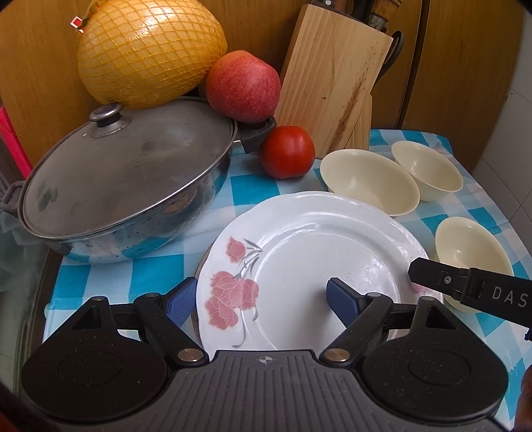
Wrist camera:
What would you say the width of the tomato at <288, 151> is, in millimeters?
Just about 67 mm.
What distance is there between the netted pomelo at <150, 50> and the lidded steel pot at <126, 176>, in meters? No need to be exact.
Somewhere around 0.12 m.
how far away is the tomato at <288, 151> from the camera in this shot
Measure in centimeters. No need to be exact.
Roughly 27 cm.
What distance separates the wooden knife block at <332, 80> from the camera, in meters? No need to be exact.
Somewhere near 0.26 m.
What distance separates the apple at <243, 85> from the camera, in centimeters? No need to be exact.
Looks like 21 cm.
